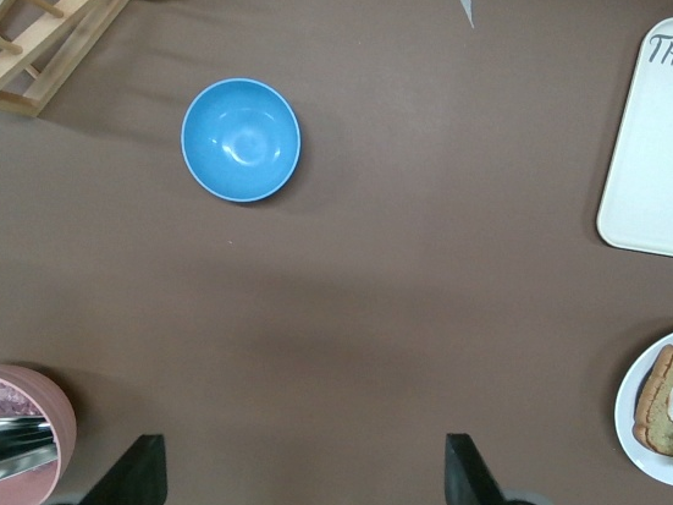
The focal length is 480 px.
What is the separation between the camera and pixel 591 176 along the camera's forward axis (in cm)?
56.9

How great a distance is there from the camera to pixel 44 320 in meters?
0.62

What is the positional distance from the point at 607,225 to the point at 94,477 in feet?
2.50

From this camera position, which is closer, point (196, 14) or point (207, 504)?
point (196, 14)

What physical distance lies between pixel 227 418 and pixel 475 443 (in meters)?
0.34

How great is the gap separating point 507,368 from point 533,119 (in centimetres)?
31.2

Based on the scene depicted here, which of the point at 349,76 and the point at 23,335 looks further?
the point at 23,335

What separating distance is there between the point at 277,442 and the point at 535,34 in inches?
23.70

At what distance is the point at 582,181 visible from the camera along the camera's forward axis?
570 mm

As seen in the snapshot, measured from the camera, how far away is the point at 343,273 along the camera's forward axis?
1.965 feet

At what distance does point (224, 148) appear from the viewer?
22.27 inches

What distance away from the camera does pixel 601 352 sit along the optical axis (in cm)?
60.0

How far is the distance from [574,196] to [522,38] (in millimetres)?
195

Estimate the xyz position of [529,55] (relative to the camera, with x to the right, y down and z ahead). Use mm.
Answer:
(224, -228, 551)

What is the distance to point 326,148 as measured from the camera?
1.893 feet

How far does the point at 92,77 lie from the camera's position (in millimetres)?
575

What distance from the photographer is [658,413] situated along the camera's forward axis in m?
0.57

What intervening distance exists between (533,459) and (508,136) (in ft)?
1.39

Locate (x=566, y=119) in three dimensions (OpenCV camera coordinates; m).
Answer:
(0.272, -0.158, 0.560)

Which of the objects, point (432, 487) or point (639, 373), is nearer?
point (639, 373)

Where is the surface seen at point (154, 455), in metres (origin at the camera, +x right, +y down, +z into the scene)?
(-0.055, 0.061, 0.140)
